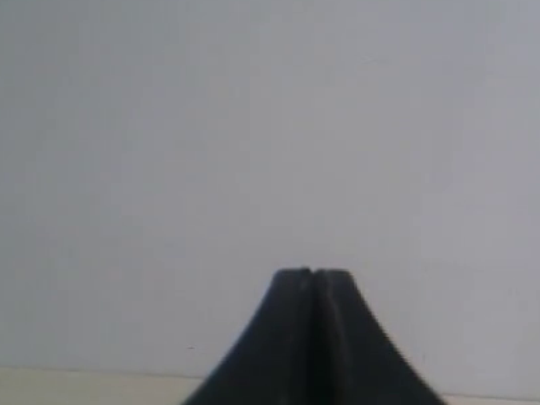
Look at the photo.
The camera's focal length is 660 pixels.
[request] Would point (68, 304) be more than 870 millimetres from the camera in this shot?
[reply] no
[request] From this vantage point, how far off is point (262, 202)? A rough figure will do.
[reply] 655 millimetres
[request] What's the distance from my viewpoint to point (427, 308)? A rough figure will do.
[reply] 695 millimetres
